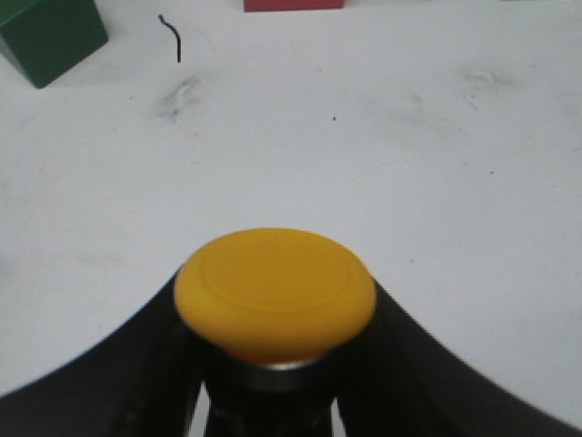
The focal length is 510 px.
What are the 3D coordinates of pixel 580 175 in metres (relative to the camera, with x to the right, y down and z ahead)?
(0.152, -0.023, 0.276)

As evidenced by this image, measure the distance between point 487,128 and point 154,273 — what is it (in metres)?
0.19

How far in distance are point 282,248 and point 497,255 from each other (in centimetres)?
18.8

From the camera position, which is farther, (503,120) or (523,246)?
(503,120)

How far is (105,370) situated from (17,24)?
222mm

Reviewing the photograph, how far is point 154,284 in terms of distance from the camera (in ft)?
0.79

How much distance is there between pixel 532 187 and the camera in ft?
0.89

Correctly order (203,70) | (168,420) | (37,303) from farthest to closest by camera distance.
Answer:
1. (203,70)
2. (37,303)
3. (168,420)

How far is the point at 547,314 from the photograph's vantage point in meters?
0.25

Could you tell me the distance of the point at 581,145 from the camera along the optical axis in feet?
0.93

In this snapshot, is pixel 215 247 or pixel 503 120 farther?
pixel 503 120

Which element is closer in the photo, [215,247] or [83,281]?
[215,247]

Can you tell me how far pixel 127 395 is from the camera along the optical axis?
0.06 metres

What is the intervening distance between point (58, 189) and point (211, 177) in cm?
7.6

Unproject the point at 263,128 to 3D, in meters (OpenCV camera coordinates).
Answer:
(-0.015, -0.048, 0.274)

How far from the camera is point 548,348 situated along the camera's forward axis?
0.24 meters

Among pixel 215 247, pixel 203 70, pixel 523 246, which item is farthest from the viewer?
pixel 203 70

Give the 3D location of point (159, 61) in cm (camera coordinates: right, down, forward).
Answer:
(-7.4, -8.8, 28.4)

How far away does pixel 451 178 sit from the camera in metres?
0.27

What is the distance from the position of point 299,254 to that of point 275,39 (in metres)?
0.22

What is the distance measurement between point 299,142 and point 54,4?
13.7 cm

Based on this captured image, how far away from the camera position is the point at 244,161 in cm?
26.7

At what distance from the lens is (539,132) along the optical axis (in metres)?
0.28
